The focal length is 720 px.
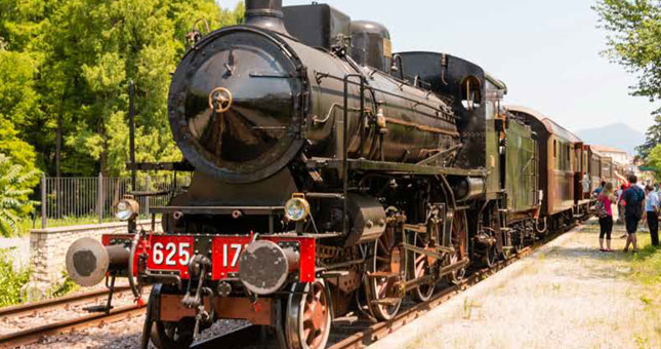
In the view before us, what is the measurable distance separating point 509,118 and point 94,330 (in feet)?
29.0

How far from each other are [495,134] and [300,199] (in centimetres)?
690

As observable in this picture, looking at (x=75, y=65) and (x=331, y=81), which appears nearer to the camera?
(x=331, y=81)

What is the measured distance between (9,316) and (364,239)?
5476 mm

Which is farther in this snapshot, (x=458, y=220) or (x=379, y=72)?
(x=458, y=220)

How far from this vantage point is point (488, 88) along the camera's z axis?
1190 centimetres

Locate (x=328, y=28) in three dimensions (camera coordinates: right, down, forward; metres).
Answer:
(-0.02, -1.70, 8.38)

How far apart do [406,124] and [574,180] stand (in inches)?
682

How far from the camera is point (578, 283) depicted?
11554 mm

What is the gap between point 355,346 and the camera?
24.6 feet

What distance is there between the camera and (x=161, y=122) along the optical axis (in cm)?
3127

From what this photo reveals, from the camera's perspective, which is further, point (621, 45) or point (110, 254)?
point (621, 45)

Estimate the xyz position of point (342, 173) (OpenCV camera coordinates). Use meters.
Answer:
(0.12, 0.00, 6.89)

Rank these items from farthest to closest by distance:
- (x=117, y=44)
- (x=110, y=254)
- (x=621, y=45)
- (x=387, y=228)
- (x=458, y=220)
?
(x=117, y=44), (x=621, y=45), (x=458, y=220), (x=387, y=228), (x=110, y=254)

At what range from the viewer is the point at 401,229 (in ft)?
28.2

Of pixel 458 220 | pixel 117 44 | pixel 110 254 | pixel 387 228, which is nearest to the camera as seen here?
pixel 110 254

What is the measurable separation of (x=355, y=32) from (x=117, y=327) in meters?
4.84

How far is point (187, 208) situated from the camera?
7107mm

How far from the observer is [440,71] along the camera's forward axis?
11.9 m

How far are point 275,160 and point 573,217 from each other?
69.5 feet

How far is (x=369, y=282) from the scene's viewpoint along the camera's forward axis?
26.1 ft

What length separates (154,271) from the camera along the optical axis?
6673 mm

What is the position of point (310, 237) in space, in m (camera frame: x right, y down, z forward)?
(-0.17, 0.54, 6.18)
